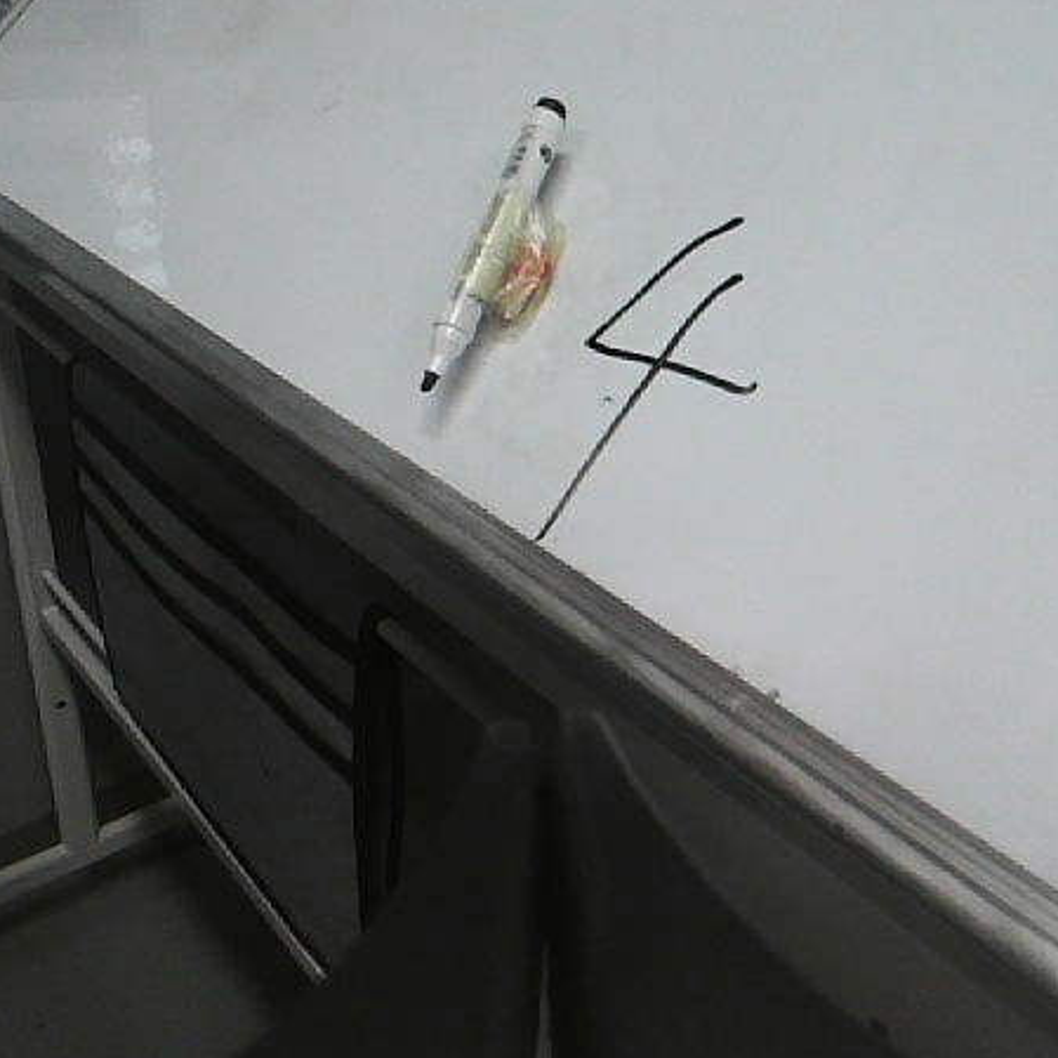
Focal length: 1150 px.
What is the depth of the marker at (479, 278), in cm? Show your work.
Physical size ≈ 12.6 cm
Endpoints: (430, 389), (558, 100)
Size in the image = √((558 - 430)² + (389 - 100)²) = 316 px
Depth = focal length × physical size / size in the image = 1150 × 12.6 / 316 = 45.9 cm
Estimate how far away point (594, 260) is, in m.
0.430
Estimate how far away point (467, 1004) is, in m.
0.067
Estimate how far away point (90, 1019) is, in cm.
120.9
